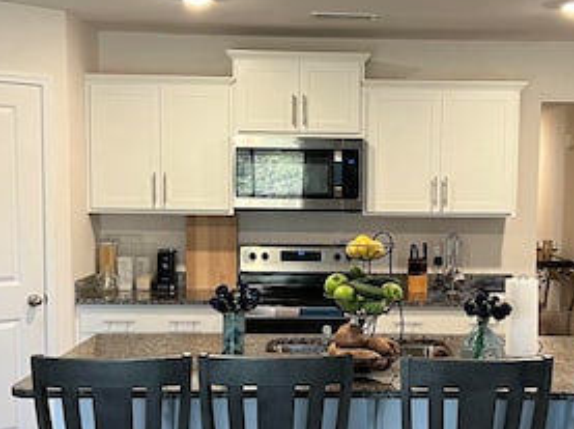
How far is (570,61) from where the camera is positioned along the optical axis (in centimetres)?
530

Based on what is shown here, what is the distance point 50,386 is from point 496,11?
295 cm

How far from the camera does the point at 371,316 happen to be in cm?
315

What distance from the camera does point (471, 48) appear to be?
5320 mm

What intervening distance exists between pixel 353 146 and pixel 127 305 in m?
1.50

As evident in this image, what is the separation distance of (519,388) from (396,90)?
283 centimetres

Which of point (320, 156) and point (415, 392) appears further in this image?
point (320, 156)

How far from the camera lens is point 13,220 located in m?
4.62

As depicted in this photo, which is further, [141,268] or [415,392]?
[141,268]

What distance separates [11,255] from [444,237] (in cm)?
245

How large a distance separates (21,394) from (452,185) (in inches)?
115

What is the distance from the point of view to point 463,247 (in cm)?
538

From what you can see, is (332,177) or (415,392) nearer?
(415,392)

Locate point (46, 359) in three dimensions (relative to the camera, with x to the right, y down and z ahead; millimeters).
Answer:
(-653, 399, 2507)

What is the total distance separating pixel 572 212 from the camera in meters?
8.34

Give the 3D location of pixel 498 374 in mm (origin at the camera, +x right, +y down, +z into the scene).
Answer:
(583, 439, 2431)

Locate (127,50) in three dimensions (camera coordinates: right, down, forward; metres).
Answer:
(-0.91, -0.94, 5.39)

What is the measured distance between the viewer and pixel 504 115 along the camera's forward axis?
5017 mm

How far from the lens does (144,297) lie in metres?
5.00

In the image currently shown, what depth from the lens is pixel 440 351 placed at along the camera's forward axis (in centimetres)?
331

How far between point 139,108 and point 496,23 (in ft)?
6.47
